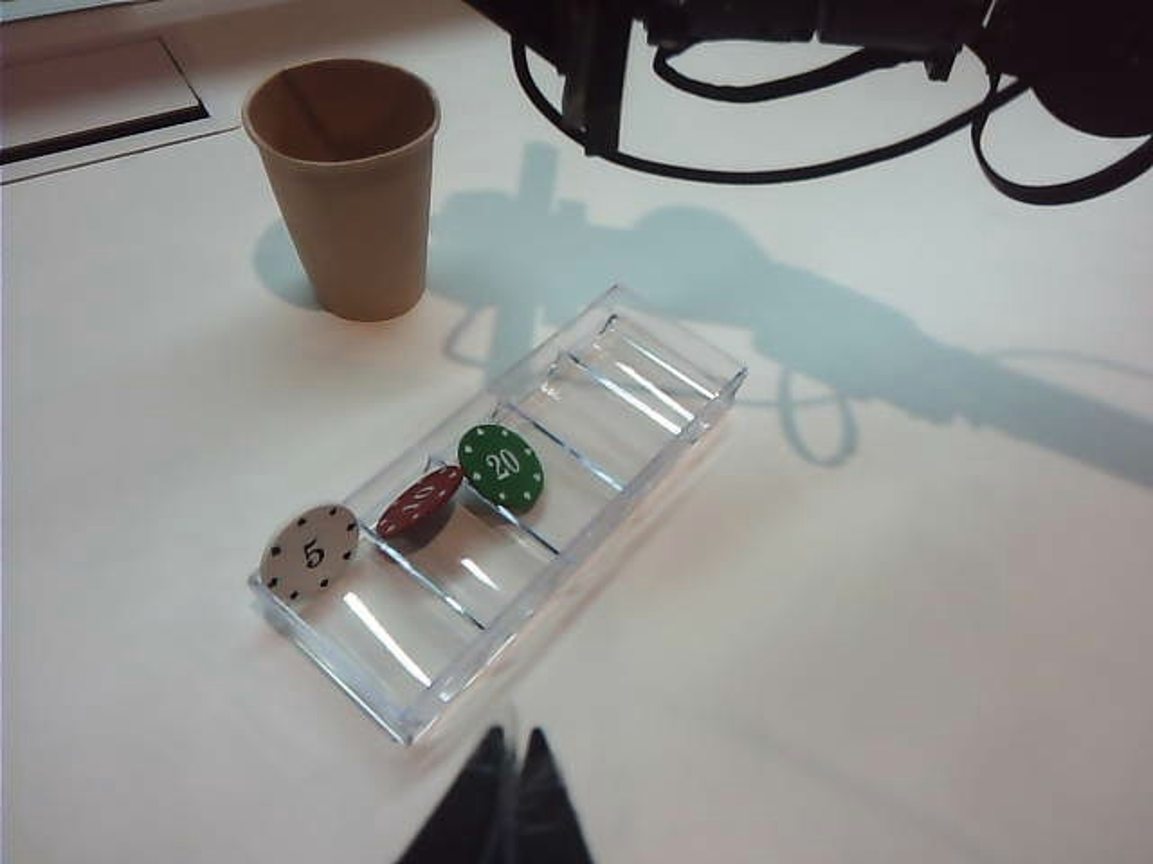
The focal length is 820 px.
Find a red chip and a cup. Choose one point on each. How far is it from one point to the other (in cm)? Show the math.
Red chip: pixel (418, 506), depth ≈ 29.8 cm
Cup: pixel (348, 180), depth ≈ 31.1 cm
Difference across the image ≈ 12.6 cm
Depth difference = 31.1 − 29.8 = 1.3 cm
Straight-line distance = √(difference across the image² + depth difference²) = √(12.6² + 1.3²) = 12.7 cm
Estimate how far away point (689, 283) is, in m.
0.425
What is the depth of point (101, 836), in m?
0.247
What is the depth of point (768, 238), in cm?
45.4
